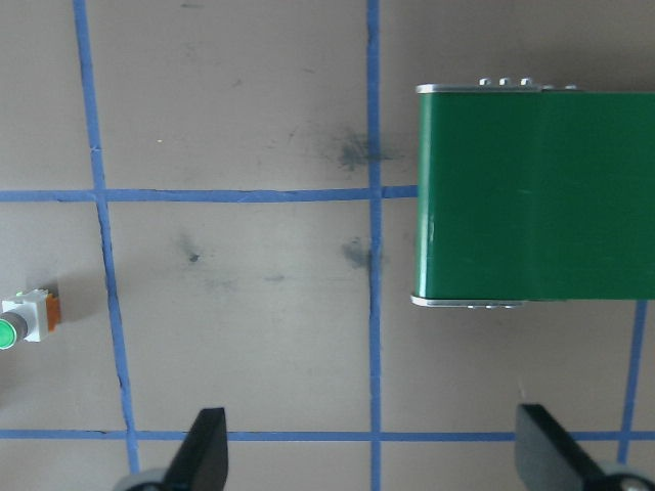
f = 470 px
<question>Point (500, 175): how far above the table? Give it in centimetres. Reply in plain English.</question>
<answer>Relative to the table, the height of point (500, 175) is 6.9 centimetres.</answer>
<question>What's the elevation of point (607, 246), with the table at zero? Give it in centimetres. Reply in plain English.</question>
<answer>Measured up from the table, point (607, 246) is at 7.0 centimetres.</answer>
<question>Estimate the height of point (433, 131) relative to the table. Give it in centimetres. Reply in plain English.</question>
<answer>Point (433, 131) is 6.8 centimetres above the table.</answer>
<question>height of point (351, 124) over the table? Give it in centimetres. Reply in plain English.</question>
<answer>Measured up from the table, point (351, 124) is at 0.0 centimetres.</answer>
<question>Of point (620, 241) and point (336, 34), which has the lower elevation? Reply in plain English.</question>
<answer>The one that's lower is point (336, 34).</answer>
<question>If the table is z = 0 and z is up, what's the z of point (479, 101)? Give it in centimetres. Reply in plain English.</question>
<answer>Point (479, 101) is 6.9 centimetres above the table.</answer>
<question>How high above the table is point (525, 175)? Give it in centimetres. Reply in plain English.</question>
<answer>Relative to the table, the height of point (525, 175) is 6.9 centimetres.</answer>
